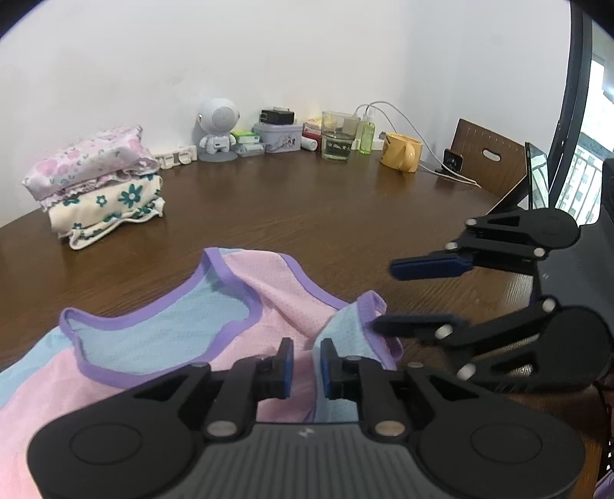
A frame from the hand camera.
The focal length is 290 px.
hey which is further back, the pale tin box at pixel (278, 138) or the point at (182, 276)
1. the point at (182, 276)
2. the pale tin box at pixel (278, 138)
2
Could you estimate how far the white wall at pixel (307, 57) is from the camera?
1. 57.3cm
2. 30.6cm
1
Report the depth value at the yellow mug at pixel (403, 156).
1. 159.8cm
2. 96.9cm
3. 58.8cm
3
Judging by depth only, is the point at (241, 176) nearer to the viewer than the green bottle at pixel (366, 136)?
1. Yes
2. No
1
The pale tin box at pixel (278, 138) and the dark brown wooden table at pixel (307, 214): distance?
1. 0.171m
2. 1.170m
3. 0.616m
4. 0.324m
4
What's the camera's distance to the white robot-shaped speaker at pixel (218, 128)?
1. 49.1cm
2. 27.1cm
1
